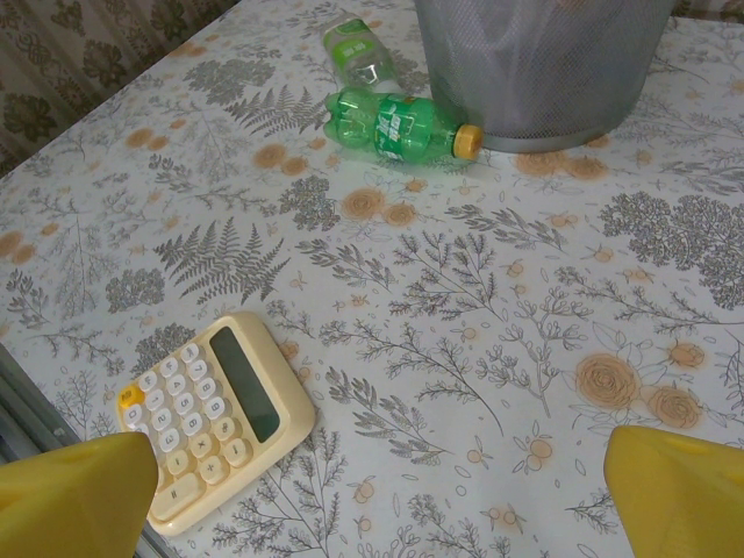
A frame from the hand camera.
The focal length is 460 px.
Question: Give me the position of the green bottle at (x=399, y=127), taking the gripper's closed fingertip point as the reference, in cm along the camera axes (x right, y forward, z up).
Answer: (2.1, 32.5, 17.5)

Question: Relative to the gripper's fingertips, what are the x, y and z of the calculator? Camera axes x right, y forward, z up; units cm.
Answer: (-10.9, 22.9, -5.6)

